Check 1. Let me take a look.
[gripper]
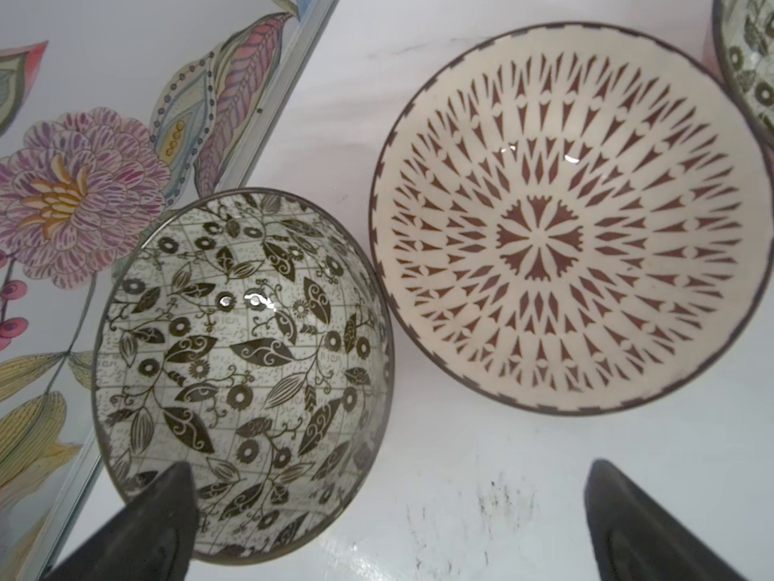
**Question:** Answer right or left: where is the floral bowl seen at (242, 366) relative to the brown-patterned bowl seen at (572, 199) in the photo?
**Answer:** Left

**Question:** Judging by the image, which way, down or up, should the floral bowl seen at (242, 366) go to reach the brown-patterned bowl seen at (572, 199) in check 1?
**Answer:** Up

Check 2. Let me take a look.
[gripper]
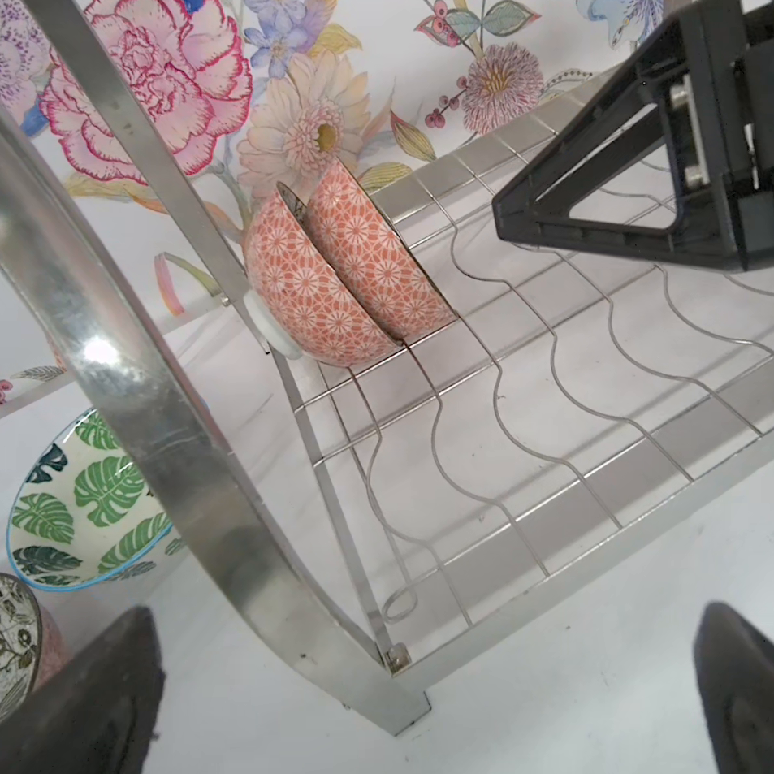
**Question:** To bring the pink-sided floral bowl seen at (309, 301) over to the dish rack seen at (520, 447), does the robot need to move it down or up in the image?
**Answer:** Down

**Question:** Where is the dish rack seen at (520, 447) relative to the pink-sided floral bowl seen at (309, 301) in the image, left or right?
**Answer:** Right

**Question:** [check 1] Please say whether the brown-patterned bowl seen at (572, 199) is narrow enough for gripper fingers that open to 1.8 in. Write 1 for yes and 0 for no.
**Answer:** 0

